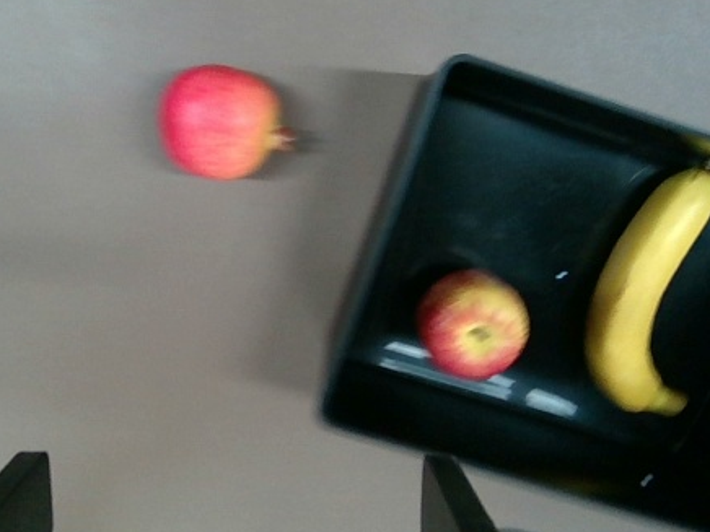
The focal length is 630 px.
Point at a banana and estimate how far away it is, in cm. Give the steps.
Pixel: (652, 249)
Edges: (628, 410), (664, 181)
Span in pixels = √((664 − 628)² + (410 − 181)²) = 232 px
True span ≈ 17.1 cm
Depth = focal length × true span / span in pixels = 630 × 17.1 / 232 = 46.4 cm
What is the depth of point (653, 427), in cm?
50.1
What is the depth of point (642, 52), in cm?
43.3
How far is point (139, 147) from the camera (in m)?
0.464
